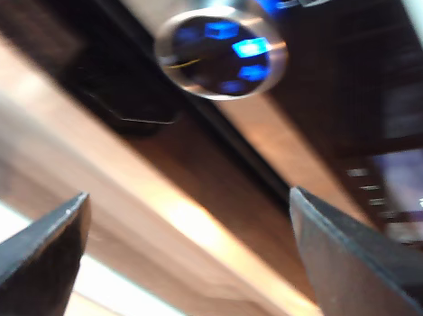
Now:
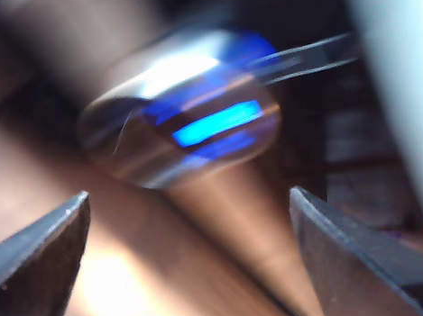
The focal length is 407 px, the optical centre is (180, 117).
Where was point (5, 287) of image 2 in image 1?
on the gripper
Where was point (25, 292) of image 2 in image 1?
on the gripper
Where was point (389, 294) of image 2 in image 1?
on the gripper
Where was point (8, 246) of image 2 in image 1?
on the gripper
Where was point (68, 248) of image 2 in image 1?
on the gripper
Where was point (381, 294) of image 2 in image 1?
on the gripper
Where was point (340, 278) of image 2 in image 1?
on the gripper
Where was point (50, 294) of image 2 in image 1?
on the gripper
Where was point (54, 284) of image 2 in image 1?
on the gripper
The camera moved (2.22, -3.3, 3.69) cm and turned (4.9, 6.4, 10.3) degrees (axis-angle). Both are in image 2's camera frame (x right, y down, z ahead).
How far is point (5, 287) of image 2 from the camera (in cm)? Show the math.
In image 1: it moves with the camera, so can't triangulate
Depth by eye ≈ 8.4 cm
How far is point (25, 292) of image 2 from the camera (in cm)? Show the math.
In image 1: it moves with the camera, so can't triangulate
Depth by eye ≈ 9.2 cm
